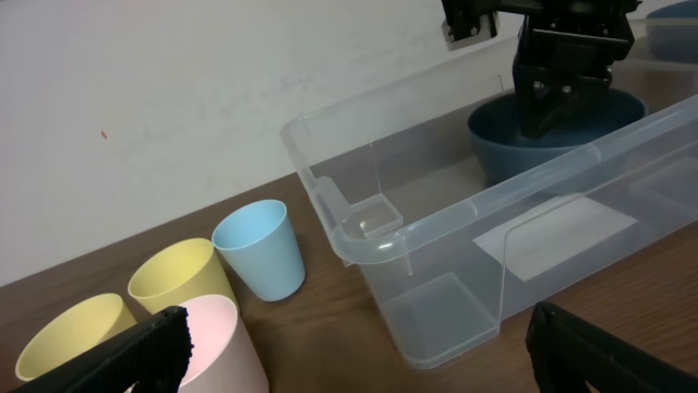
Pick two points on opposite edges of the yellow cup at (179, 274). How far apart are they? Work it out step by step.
Physical size ≈ 8.2 cm
Opposite edges: (129, 282), (222, 268)
Size in the image = √((222 − 129)² + (282 − 268)²) = 94 px
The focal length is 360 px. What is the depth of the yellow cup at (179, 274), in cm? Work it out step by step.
Depth = focal length × physical size / size in the image = 360 × 8.2 / 94 = 31.4 cm
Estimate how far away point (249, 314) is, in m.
0.357
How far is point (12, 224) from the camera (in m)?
0.542
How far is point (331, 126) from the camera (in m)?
0.418
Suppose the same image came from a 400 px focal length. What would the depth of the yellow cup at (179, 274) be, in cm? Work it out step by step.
Depth = focal length × physical size / size in the image = 400 × 8.2 / 94 = 34.9 cm
